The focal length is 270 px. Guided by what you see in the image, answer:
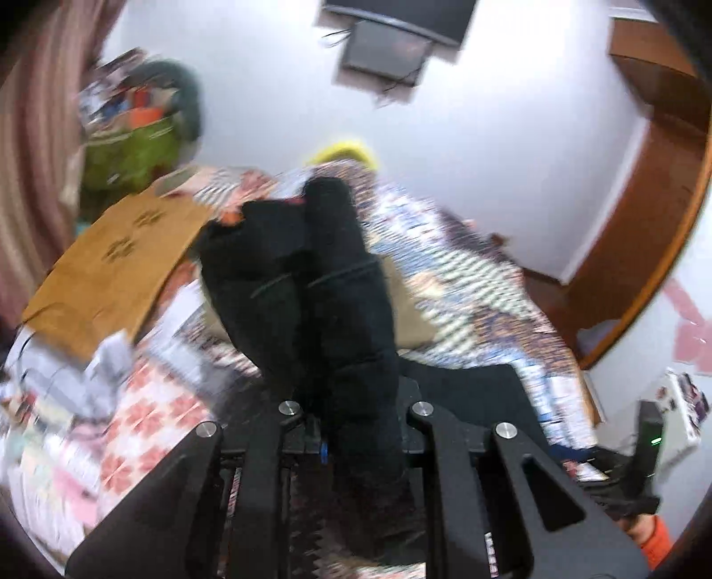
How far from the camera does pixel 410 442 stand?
66mm

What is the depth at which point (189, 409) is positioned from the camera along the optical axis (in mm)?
234

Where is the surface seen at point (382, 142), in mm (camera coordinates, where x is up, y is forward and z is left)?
(794, 1359, -136)

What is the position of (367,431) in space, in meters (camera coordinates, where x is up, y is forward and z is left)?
(-0.039, 0.067, -0.003)

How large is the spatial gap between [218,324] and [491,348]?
420 mm

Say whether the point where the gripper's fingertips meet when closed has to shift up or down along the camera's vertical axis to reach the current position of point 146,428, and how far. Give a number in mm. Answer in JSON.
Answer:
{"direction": "down", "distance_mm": 108}

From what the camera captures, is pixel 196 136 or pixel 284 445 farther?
pixel 196 136

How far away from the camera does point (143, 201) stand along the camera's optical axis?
0.580m

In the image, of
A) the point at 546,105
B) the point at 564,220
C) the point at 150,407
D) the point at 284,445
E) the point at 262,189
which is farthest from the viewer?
the point at 564,220

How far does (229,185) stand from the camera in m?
0.822

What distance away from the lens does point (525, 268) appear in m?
1.979

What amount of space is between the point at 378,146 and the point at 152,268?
4.283 feet

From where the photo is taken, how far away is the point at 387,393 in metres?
0.070

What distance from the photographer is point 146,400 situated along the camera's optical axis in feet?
0.678

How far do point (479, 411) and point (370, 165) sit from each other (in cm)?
142.8

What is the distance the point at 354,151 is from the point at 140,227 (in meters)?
1.170

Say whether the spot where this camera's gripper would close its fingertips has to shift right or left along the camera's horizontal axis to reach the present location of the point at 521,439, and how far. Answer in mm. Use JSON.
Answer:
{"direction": "right", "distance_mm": 45}

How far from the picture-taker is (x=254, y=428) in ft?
0.215

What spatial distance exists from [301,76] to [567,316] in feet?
8.111

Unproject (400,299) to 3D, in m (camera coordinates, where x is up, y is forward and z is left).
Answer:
(-0.019, 0.411, -0.065)

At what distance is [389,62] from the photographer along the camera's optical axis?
39.38 inches

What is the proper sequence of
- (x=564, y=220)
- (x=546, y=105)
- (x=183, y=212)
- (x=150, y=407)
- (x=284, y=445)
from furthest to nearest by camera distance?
(x=564, y=220) > (x=546, y=105) > (x=183, y=212) > (x=150, y=407) > (x=284, y=445)

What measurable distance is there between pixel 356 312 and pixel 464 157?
1670 mm

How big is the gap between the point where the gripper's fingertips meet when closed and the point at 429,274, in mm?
382

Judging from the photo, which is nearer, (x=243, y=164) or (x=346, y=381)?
(x=346, y=381)

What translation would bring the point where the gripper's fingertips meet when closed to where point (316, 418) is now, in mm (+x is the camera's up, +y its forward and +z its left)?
(-5, -55, 12)

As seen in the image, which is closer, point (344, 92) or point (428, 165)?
point (344, 92)
